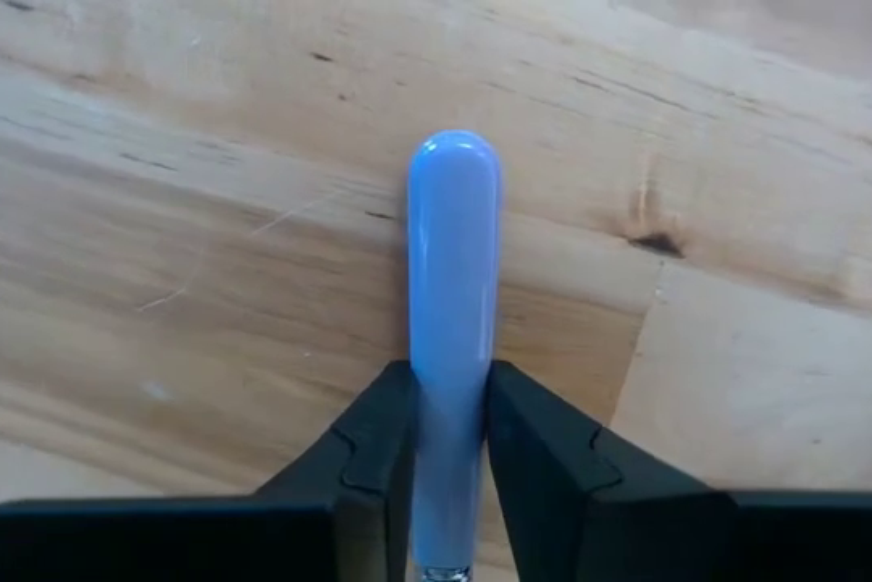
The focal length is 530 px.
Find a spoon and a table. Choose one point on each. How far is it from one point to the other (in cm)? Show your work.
Spoon: at (451, 291), depth ≈ 9.5 cm
Table: at (121, 243), depth ≈ 10.6 cm
Difference in the image plane ≈ 6.7 cm
Depth difference = 10.6 − 9.5 = 1.1 cm
Distance = √(difference in the image plane² + depth difference²) = √(6.7² + 1.1²) = 6.8 cm
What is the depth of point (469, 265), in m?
0.094
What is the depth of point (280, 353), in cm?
11.1
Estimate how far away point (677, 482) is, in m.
0.060
